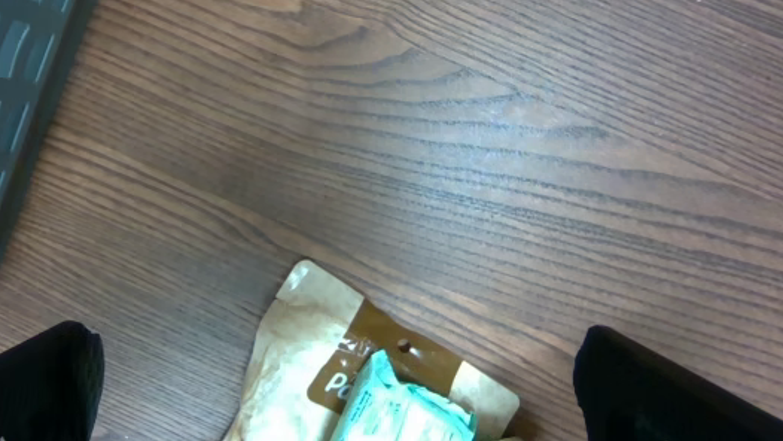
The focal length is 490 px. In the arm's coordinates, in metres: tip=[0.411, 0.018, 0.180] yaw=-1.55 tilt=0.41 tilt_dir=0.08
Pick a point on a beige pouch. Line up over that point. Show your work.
Beige pouch: at (326, 328)
Spot straight below the gripper: (333, 223)
Gap right in the image ≈ -0.003 m
Gap up in the image ≈ -0.056 m
Image right, in the arm's axes = (cos(yaw), sin(yaw)) = (cos(-1.55), sin(-1.55)) = (0.021, -1.000)
Image up, in the arm's axes = (-sin(yaw), cos(yaw)) = (1.000, 0.021)
Move = gap right * image right + gap up * image up = -0.003 * (0.021, -1.000) + (-0.056) * (1.000, 0.021) = (-0.056, 0.002) m
Goal = tip + move = (0.411, 0.018) + (-0.056, 0.002) = (0.355, 0.020) m
Length of the move = sqrt((-0.056)^2 + 0.002^2) = 0.056 m
Lined up before the move (within 0.02 m)? 0.056 >= 0.02, so no
